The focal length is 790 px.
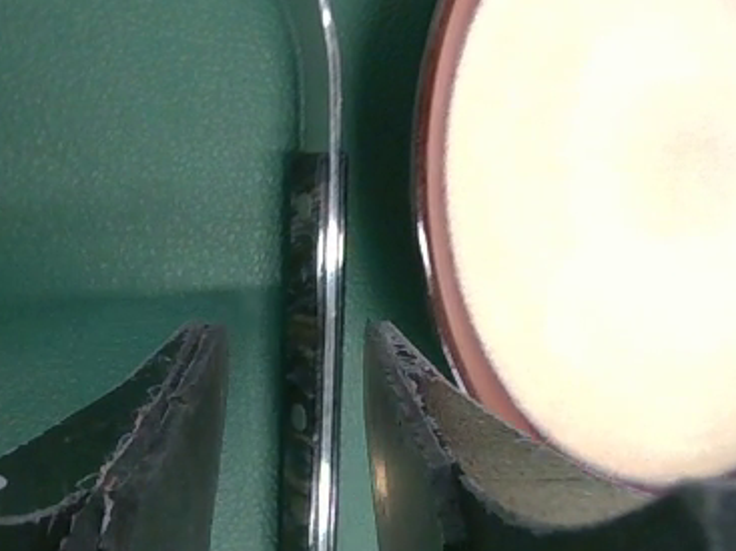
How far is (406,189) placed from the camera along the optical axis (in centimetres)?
19.2

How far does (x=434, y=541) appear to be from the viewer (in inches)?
2.94

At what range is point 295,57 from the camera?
0.176m

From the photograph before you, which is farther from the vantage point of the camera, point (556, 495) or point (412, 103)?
point (412, 103)

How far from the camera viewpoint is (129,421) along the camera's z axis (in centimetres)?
9.1

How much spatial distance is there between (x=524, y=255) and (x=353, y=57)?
64 millimetres

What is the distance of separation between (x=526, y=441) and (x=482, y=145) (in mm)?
111

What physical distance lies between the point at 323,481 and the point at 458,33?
10.3 centimetres

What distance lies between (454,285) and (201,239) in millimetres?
59

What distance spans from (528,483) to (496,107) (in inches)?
5.15

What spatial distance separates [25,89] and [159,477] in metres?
0.101

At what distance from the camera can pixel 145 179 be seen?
0.530 feet

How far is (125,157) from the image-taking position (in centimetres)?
15.9

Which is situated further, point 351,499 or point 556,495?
point 351,499

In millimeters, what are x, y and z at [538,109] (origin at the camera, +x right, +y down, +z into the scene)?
(42, -41, 198)

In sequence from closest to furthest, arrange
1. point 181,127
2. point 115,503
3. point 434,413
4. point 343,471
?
1. point 115,503
2. point 434,413
3. point 181,127
4. point 343,471

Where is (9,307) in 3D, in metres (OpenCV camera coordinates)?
(-0.071, 0.006, 0.150)

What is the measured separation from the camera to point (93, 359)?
159 millimetres

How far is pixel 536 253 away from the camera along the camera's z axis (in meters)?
0.200

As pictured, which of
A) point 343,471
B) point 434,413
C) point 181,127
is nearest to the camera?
point 434,413

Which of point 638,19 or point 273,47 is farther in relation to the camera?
point 638,19

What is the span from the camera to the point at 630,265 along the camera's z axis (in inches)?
8.51

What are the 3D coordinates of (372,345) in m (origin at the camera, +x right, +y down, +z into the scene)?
(0.000, 0.012, 0.134)
